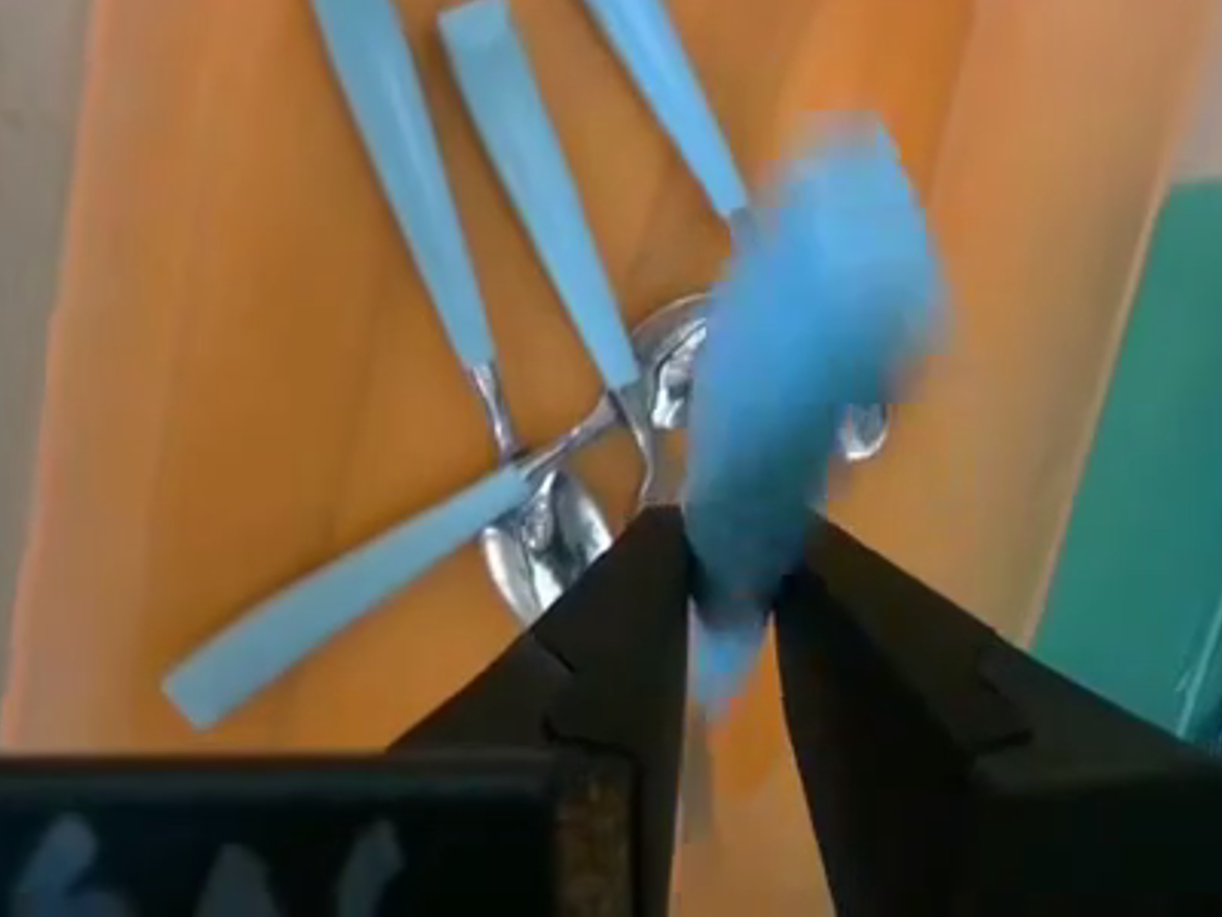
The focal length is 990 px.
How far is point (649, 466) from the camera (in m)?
0.24
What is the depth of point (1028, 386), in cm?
27.2
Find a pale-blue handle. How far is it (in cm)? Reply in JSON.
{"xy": [358, 16], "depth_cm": 19.8}
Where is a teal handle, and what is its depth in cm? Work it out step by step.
Location: (337, 594)
Edge pixels: (178, 705), (513, 464)
Apparent span = √((513 - 178)² + (705 - 464)²) = 413 px
True span ≈ 8.9 cm
Distance from the camera = focal length · true span / apparent span = 990 · 8.9 / 413 = 21.3 cm
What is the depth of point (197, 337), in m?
0.20
